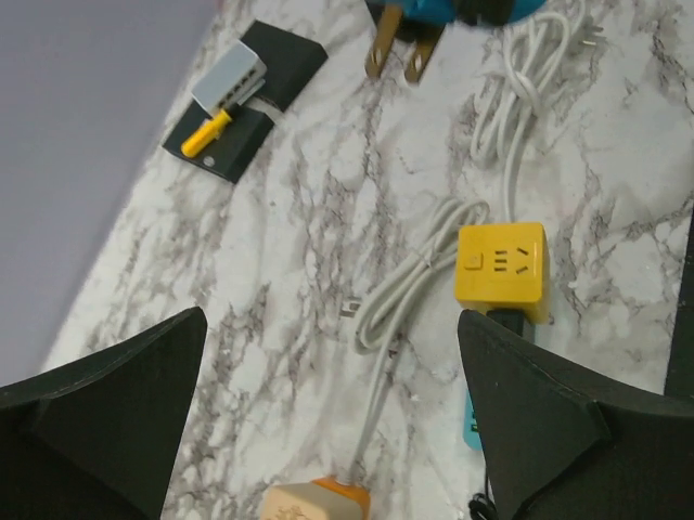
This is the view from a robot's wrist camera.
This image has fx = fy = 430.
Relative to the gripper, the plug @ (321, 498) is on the left.
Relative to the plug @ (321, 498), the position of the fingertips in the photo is higher.
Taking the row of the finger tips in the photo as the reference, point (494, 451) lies below it.
